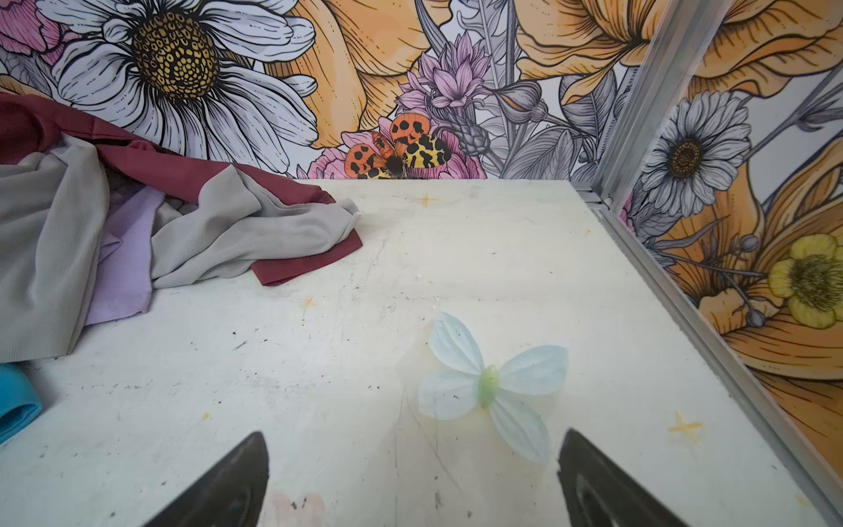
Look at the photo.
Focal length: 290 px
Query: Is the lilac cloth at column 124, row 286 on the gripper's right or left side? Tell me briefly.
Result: left
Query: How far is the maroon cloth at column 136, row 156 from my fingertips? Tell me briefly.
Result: The maroon cloth at column 136, row 156 is 14.4 inches away.
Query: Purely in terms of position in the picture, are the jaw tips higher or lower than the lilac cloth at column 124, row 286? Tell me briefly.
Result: In the picture, the jaw tips appear lower than the lilac cloth at column 124, row 286.
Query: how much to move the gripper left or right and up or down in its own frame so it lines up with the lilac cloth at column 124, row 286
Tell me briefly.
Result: Move 9.6 inches left and 1.2 inches down.
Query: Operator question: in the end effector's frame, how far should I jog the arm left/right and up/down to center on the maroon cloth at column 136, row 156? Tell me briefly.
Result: It's 10.4 inches left and 2.3 inches up.
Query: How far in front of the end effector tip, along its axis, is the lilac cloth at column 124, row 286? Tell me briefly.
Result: Around 6.4 inches forward.
